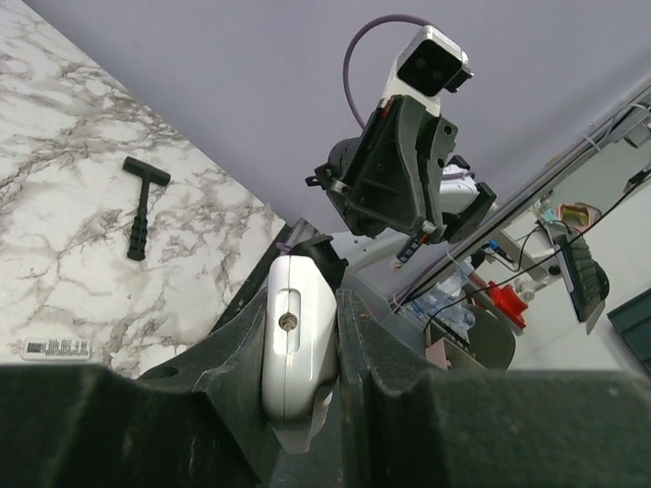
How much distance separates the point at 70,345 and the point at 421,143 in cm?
39.3

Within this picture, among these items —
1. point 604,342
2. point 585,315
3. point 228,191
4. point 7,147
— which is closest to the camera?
point 7,147

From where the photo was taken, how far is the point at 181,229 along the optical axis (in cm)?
63.3

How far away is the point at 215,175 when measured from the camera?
80.7cm

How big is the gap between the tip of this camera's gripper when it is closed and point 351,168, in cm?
20.8

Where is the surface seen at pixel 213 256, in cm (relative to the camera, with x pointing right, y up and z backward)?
(-18.5, -1.3, -64.1)

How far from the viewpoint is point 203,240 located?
0.65 meters

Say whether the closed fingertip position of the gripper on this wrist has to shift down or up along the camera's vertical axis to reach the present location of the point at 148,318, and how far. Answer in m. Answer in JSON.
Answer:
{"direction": "down", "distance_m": 0.067}

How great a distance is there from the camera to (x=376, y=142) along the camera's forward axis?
12.69 inches

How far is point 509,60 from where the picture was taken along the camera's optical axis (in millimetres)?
682

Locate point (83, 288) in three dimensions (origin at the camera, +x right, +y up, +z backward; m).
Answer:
(-0.283, -0.046, -0.457)

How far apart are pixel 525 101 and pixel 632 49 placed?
0.17 m

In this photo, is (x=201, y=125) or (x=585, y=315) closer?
(x=585, y=315)

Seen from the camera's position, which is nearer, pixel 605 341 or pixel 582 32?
pixel 582 32

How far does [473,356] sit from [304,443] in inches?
41.22

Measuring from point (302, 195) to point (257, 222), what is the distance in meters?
0.14

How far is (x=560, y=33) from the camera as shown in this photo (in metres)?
0.65

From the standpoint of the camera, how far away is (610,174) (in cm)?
298.9

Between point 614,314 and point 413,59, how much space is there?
275.5 centimetres

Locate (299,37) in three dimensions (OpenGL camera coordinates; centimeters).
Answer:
(-5.3, 38.9, -72.6)

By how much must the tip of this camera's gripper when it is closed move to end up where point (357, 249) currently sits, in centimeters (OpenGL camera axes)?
(4.9, 1.8, -43.9)

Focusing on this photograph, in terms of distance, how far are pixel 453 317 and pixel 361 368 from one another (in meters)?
1.05

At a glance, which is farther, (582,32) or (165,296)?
(582,32)

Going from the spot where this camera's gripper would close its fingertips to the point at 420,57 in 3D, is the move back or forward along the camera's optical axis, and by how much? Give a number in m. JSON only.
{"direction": "forward", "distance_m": 0.170}

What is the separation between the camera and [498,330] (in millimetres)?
1261

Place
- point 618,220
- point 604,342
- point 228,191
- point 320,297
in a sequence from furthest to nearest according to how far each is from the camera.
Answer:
1. point 618,220
2. point 604,342
3. point 228,191
4. point 320,297

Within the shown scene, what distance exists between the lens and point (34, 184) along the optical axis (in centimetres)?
50.4
